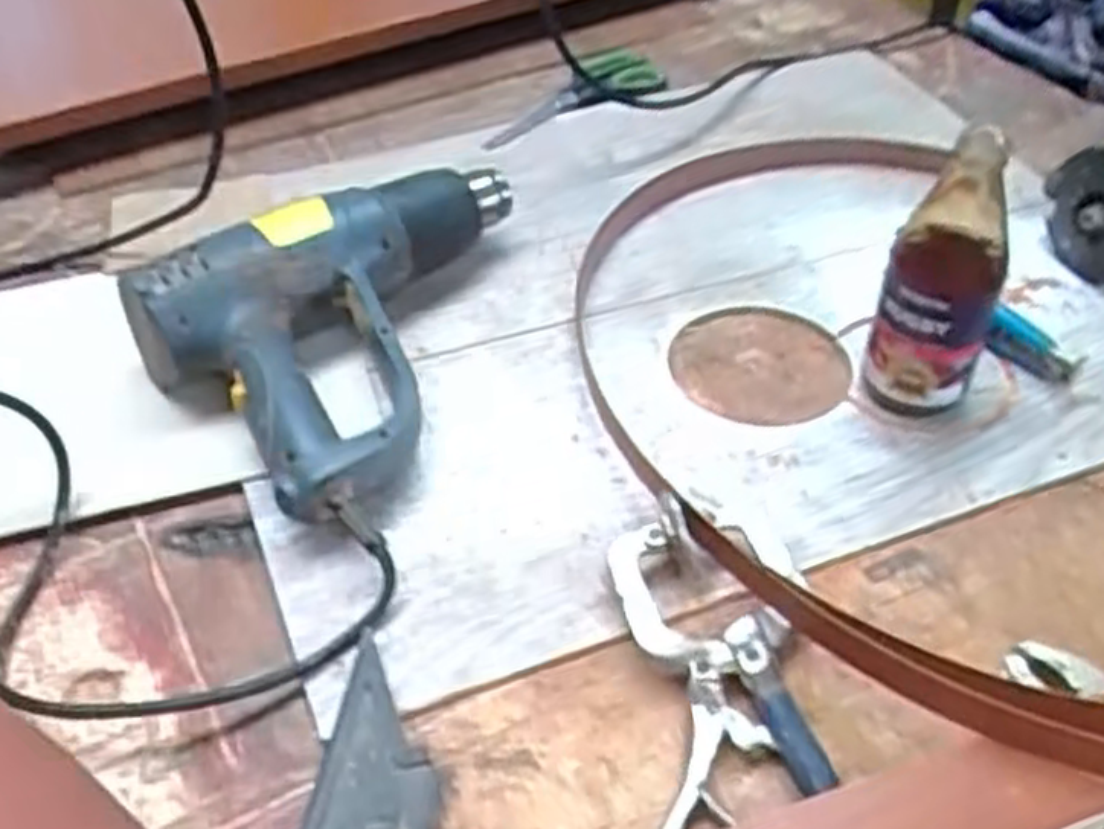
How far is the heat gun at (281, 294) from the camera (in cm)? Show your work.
Opposite edges: (138, 351), (511, 200)
Physical size ≈ 24.0 cm
Size in pixels = √((511 − 138)² + (351 − 200)²) = 402 px
Focal length ≈ 1110 px
Depth = focal length × physical size ÷ size in pixels = 1110 × 24.0 ÷ 402 = 66.3 cm
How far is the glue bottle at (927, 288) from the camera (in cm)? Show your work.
Opposite edges: (991, 126), (901, 413)
Physical size ≈ 16.6 cm
Size in pixels = √((991 − 901)² + (413 − 126)²) = 301 px
Depth = focal length × physical size ÷ size in pixels = 1110 × 16.6 ÷ 301 = 61.2 cm
